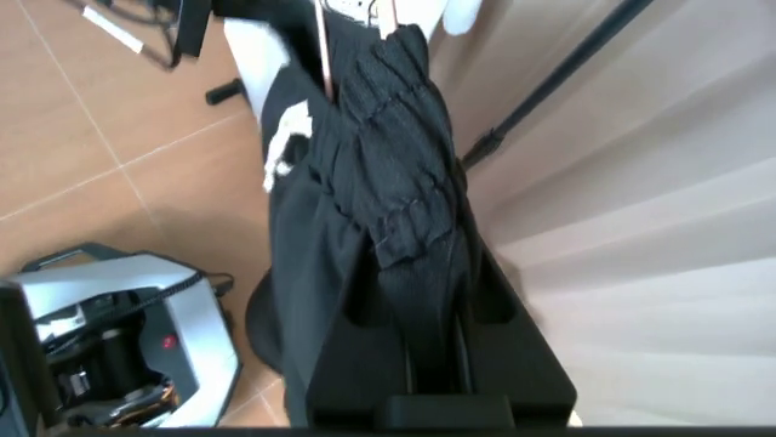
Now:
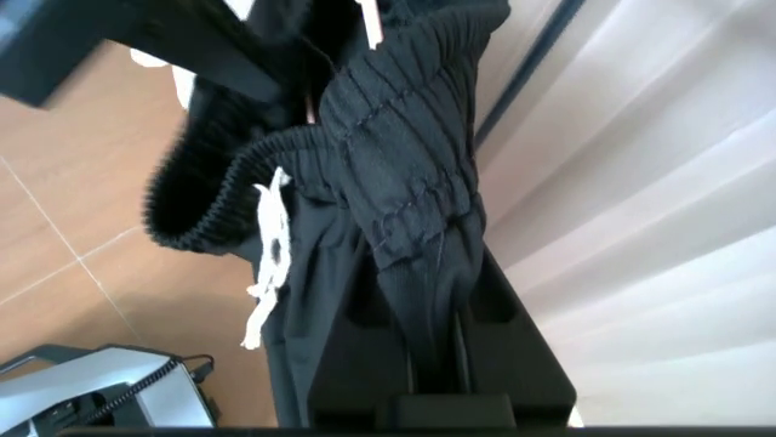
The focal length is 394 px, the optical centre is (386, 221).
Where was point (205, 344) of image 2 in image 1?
[228, 261]
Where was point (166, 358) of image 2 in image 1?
[193, 272]
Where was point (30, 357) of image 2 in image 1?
[78, 251]
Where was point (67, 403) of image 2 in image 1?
[107, 295]
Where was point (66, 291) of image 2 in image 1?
[108, 195]
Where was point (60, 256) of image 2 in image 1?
[104, 161]
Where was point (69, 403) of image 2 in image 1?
[109, 296]
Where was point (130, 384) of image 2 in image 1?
[160, 288]
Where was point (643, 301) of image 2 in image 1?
[644, 294]
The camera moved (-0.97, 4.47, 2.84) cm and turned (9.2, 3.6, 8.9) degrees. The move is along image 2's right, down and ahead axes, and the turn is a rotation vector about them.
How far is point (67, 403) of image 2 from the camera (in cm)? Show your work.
In image 1: (107, 295)
Lens distortion: small
Without the rotation = (107, 295) rotated by (-9.2, -3.6, -8.9) degrees = (73, 418)
Disparity in y = 418 − 403 = 15 px
Pixels from centre = 418 − 221 = 197 px
Depth = (focal length × move down − pixels from centre × move ahead) / disparity = (394 × 4.47 − 197 × 2.84) / 15 = (1761.18 − 559.48) / 15 = 1201.7 / 15 = 80.1 cm
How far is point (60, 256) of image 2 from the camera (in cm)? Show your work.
In image 1: (104, 161)
Lens distortion: small
Without the rotation = (104, 161) rotated by (-9.2, -3.6, -8.9) degrees = (64, 271)
Disparity in y = 271 − 256 = 15 px
Pixels from centre = 271 − 221 = 50 px
Depth = (focal length × move down − pixels from centre × move ahead) / disparity = (394 × 4.47 − 50 × 2.84) / 15 = (1761.18 − 142) / 15 = 1619.18 / 15 = 107.9 cm
